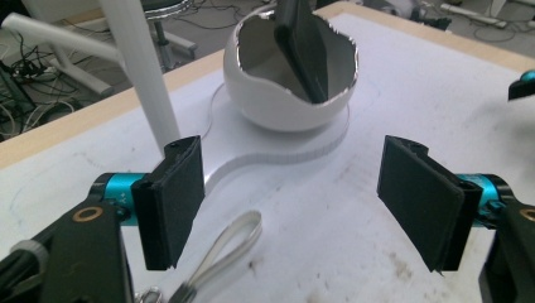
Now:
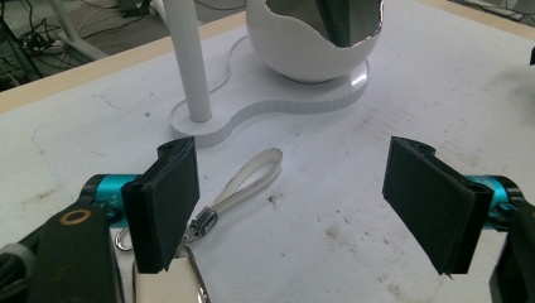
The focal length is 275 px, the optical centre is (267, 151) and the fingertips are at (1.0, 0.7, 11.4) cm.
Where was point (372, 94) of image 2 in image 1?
[354, 138]
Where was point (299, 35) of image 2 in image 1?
[273, 96]
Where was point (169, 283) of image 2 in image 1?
out of view
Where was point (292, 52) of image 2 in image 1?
[267, 109]
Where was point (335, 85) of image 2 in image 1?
[315, 133]
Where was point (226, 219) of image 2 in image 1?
[206, 290]
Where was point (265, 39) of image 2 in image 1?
[241, 92]
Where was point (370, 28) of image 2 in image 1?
[347, 77]
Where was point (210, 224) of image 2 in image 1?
[189, 298]
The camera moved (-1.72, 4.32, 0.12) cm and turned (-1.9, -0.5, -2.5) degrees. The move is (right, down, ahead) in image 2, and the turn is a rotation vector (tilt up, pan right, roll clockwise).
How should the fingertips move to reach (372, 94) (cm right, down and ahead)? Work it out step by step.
In image 1: (354, 138)
Lens distortion: small
With the camera's turn undone = (354, 138) rotated by (1.9, 0.5, 2.5) degrees = (358, 133)
Disparity in y = 133 - 94 = 39 px
Pixels from centre = 133 - 151 = -18 px
Depth = (focal length * move down - pixels from centre * move ahead) / disparity = (275 * 4.32 - (-18) * 0.12) / 39 = (1188 - (-2.16)) / 39 = 1190.16 / 39 = 30.5 cm
Right of the camera = (x - centre x) * depth / focal length = (372 - 267) * 30.5 / 275 = 11.6 cm
Down from the camera = (y - centre y) * depth / focal length = (94 - 151) * 30.5 / 275 = -6.3 cm
Offset = (right, down, depth) - fingertips = (11.6, -6.3, 30.5) - (1.0, 0.7, 11.4) = (10.6, -7.0, 19.1) cm
If I closed now, would that point be between the fingertips? no
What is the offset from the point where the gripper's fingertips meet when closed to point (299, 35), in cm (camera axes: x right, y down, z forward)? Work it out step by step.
In image 1: (273, 96)
Lens distortion: small
With the camera's turn undone = (273, 96) rotated by (1.9, 0.5, 2.5) degrees = (278, 87)
Disparity in y = 87 - 35 = 52 px
Pixels from centre = 87 - 151 = -64 px
Depth = (focal length * move down - pixels from centre * move ahead) / disparity = (275 * 4.32 - (-64) * 0.12) / 52 = (1188 - (-7.68)) / 52 = 1195.68 / 52 = 23.0 cm
Right of the camera = (x - centre x) * depth / focal length = (299 - 267) * 23.0 / 275 = 2.7 cm
Down from the camera = (y - centre y) * depth / focal length = (35 - 151) * 23.0 / 275 = -9.7 cm
Offset = (right, down, depth) - fingertips = (2.7, -9.7, 23.0) - (1.0, 0.7, 11.4) = (1.7, -10.4, 11.6) cm
If I closed now, would that point be between the fingertips? no
